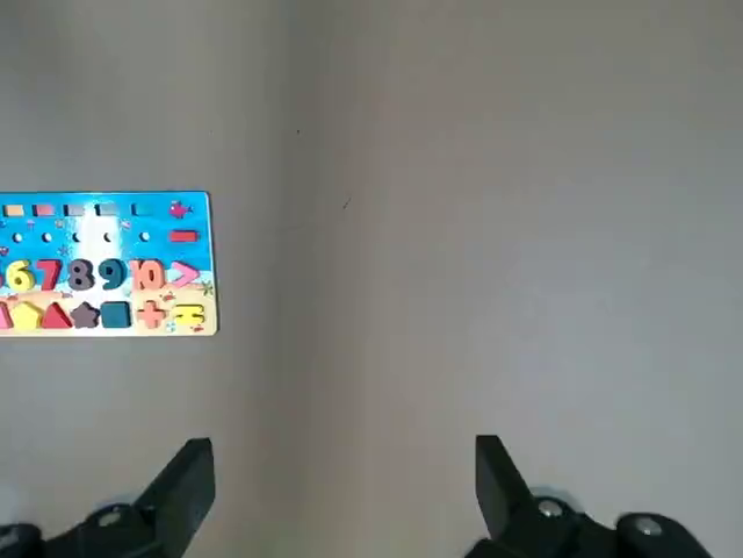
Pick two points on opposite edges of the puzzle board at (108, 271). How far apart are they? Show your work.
Physical size ≈ 17.8 cm
Edge pixels: (108, 193), (108, 335)
Apparent size = 335 - 193 = 142 px
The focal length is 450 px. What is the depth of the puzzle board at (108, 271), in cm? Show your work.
Depth = focal length × physical size / apparent size = 450 × 17.8 / 142 = 56.4 cm
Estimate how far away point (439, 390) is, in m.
0.580
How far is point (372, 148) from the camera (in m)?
0.527
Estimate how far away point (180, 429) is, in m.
0.595
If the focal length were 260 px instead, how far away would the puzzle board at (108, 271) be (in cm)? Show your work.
Depth = focal length × physical size / apparent size = 260 × 17.8 / 142 = 32.6 cm
